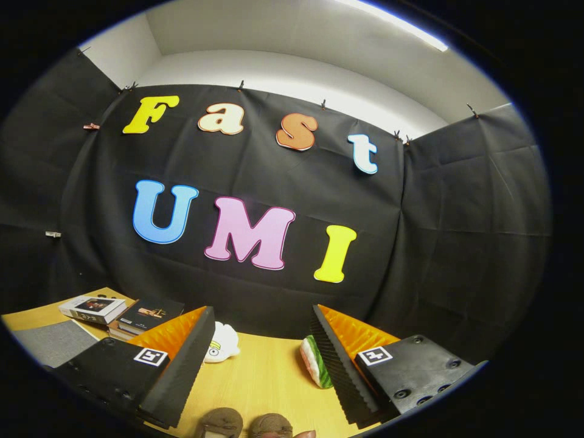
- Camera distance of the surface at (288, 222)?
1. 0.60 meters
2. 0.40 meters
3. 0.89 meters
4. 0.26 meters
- 3. 0.89 meters
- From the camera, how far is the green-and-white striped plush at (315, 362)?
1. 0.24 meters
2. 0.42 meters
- 2. 0.42 meters
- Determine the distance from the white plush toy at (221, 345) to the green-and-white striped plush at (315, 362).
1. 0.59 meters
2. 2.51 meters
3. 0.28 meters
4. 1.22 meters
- 3. 0.28 meters
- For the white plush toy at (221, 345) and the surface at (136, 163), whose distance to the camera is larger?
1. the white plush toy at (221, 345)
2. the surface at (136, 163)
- 2. the surface at (136, 163)
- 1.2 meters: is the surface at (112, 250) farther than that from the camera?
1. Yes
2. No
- 2. No
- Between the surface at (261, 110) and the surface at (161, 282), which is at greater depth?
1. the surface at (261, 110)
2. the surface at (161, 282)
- 1. the surface at (261, 110)
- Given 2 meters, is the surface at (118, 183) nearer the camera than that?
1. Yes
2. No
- 1. Yes
